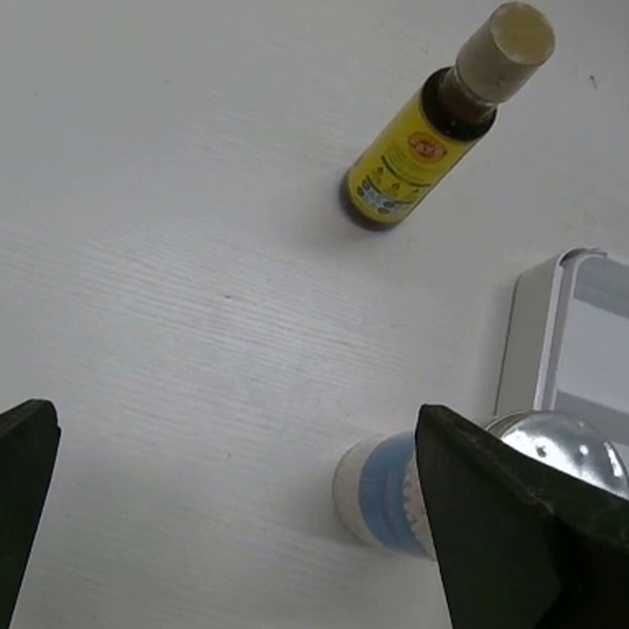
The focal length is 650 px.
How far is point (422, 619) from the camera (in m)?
0.34
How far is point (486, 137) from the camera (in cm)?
41.7
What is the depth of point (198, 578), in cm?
32.3
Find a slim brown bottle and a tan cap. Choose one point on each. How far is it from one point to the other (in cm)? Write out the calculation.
Slim brown bottle: pixel (450, 112), depth ~ 27.9 cm
Tan cap: pixel (507, 50), depth ~ 24.1 cm
Offset across the image ~ 1.5 cm
Depth offset = 27.9 - 24.1 = 3.8 cm
Distance = sqrt(offset across the image**2 + depth offset**2) = sqrt(1.5**2 + 3.8**2) = 4.1 cm
